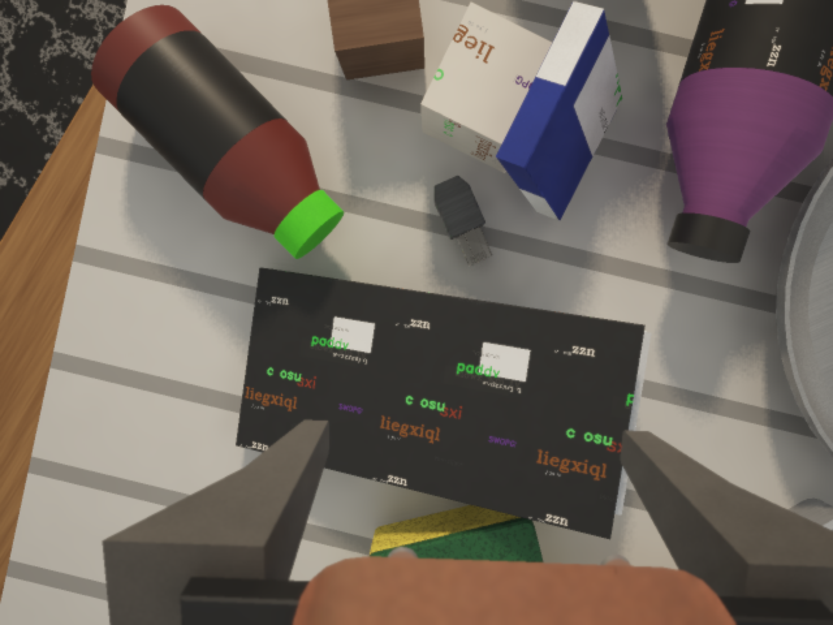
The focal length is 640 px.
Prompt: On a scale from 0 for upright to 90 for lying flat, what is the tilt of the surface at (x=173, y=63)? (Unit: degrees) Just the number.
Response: 71

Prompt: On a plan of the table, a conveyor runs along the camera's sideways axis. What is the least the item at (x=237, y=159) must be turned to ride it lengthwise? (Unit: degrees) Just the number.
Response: 46

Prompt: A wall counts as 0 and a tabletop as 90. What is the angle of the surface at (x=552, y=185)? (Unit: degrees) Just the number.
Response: 24

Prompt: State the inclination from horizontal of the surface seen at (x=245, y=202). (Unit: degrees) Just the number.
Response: 42

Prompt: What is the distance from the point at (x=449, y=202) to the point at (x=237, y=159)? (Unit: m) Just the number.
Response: 0.09

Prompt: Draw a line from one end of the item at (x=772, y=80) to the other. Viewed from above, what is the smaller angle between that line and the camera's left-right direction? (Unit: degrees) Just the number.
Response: 73

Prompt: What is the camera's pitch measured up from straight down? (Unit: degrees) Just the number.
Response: 3

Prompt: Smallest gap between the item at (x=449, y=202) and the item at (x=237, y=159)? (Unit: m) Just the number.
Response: 0.04

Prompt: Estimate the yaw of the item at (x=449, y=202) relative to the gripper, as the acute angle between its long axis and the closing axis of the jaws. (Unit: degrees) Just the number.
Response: 65

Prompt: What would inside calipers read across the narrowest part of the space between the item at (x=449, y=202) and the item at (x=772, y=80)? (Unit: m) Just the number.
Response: 0.08

